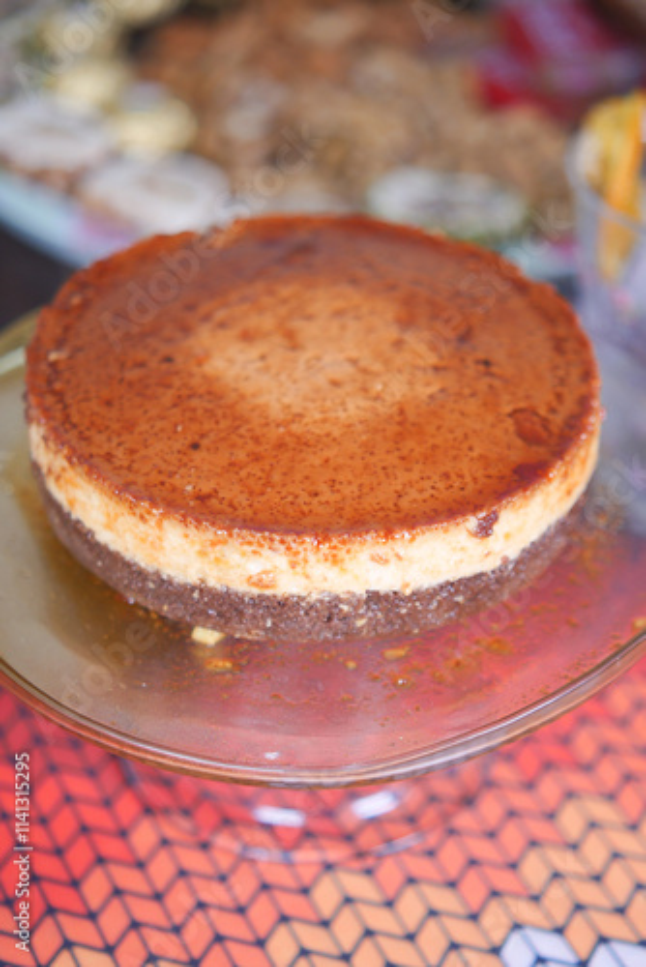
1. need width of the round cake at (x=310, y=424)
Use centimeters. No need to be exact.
23 cm
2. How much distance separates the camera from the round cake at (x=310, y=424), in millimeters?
628 mm
